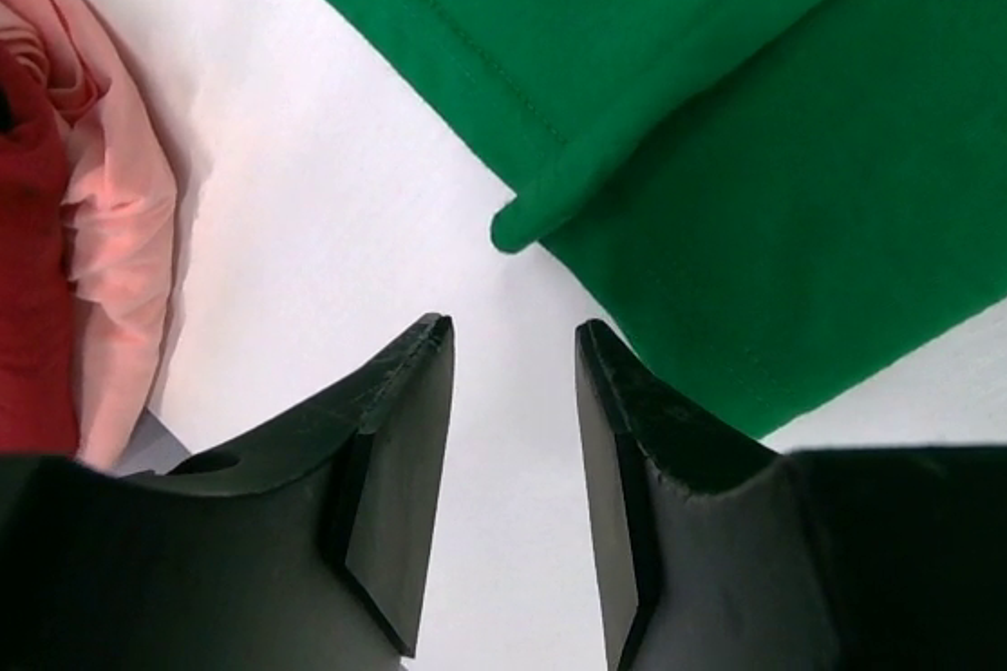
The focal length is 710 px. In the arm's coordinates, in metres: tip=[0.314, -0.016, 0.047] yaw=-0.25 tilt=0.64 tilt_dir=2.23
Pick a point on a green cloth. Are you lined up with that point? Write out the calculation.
Green cloth: at (771, 55)
Going straight down, the gripper lands at: (562, 273)
Error right in the picture: about 0.039 m
Error up in the picture: about 0.055 m
Picture right, in the arm's axes = (cos(yaw), sin(yaw)) = (cos(-0.25), sin(-0.25)) = (0.969, -0.247)
Picture up, in the arm's axes = (-sin(yaw), cos(yaw)) = (0.247, 0.969)
Move = error right * picture right + error up * picture up = 0.039 * (0.969, -0.247) + 0.055 * (0.247, 0.969) = (0.051, 0.044) m
New position = tip + move = (0.314, -0.016) + (0.051, 0.044) = (0.365, 0.028) m
Distance to move = sqrt(0.051^2 + 0.044^2) = 0.067 m
Lined up (within 0.02 m)? 0.067 >= 0.02, so no
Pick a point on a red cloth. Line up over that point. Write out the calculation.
Red cloth: at (11, 169)
Going straight down, the gripper lands at: (562, 273)
Error right in the picture: about -0.138 m
Error up in the picture: about 0.017 m
Picture right, in the arm's axes = (cos(yaw), sin(yaw)) = (cos(-0.25), sin(-0.25)) = (0.969, -0.247)
Picture up, in the arm's axes = (-sin(yaw), cos(yaw)) = (0.247, 0.969)
Move = error right * picture right + error up * picture up = -0.138 * (0.969, -0.247) + 0.017 * (0.247, 0.969) = (-0.130, 0.051) m
New position = tip + move = (0.314, -0.016) + (-0.130, 0.051) = (0.184, 0.035) m
Distance to move = sqrt((-0.130)^2 + 0.051^2) = 0.140 m
Lined up before moving (within 0.02 m)? 0.140 >= 0.02, so no
